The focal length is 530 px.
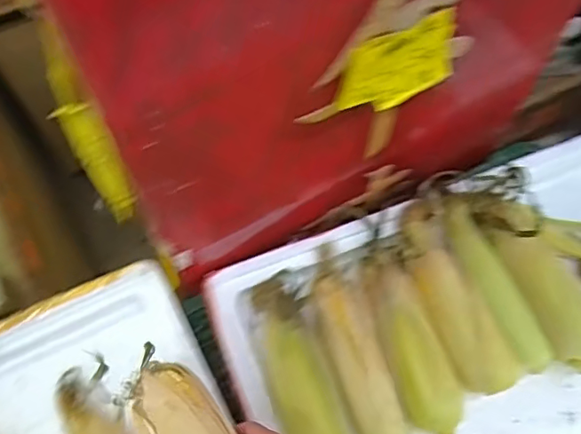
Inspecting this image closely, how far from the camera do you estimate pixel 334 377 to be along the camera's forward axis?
584 millimetres

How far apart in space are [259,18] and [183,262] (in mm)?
306

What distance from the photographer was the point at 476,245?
0.652m

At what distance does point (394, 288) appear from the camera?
62.5 centimetres

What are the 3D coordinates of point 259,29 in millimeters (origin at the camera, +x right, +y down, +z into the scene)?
(-21, -128, 367)

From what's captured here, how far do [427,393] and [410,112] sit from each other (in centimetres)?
36.0

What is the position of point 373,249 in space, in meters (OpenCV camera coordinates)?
(0.105, 0.042, 0.678)

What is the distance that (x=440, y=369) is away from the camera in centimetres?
58.4

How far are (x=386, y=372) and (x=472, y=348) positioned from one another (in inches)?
3.93

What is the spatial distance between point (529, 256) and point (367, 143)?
0.787 feet

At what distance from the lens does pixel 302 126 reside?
50.3cm

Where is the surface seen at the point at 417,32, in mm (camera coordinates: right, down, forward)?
(108, -157, 461)

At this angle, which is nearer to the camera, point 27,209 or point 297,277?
point 297,277

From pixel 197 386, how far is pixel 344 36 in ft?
1.117

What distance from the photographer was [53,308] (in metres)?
0.606

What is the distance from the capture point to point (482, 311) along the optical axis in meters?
0.606

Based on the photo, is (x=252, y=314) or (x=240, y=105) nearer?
(x=240, y=105)

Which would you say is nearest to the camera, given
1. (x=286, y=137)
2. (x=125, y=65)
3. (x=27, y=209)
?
(x=125, y=65)

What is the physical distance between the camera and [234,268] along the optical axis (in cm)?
64.9

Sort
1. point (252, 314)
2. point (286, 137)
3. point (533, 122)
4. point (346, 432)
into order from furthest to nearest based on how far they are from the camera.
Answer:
point (533, 122) > point (252, 314) > point (346, 432) > point (286, 137)

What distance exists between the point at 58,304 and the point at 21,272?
9.8cm

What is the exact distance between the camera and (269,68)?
410 millimetres

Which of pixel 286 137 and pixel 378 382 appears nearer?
pixel 286 137
